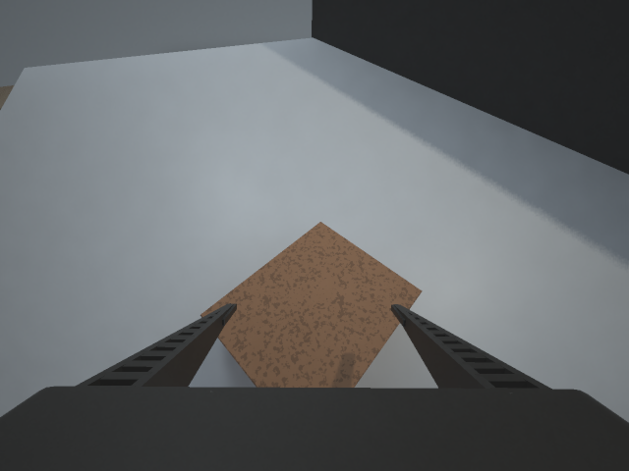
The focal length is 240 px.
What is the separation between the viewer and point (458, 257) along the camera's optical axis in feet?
1.025

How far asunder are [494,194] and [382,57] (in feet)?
2.221

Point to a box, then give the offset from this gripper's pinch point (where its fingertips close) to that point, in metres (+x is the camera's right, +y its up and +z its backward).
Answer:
(314, 314), offset (0.000, -0.016, -0.033)

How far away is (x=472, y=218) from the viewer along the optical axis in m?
0.360

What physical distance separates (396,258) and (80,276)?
1.255 ft

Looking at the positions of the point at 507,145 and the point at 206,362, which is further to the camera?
the point at 507,145

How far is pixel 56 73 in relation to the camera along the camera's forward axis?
716 mm

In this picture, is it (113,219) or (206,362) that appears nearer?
(206,362)

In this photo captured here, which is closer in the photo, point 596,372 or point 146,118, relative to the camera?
point 596,372

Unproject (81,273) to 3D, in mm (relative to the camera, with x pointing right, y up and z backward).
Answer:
(-277, -45, -284)

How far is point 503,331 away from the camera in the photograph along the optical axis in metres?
0.252

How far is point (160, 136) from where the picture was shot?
0.492 m

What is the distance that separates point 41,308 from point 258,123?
0.468 metres

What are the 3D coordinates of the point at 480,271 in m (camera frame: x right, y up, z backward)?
(0.207, -0.045, -0.299)

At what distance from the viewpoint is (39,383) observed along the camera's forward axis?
213mm

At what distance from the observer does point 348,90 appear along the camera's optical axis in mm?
681

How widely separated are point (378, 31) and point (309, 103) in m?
0.431

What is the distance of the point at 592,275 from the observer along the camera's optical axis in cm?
30.0
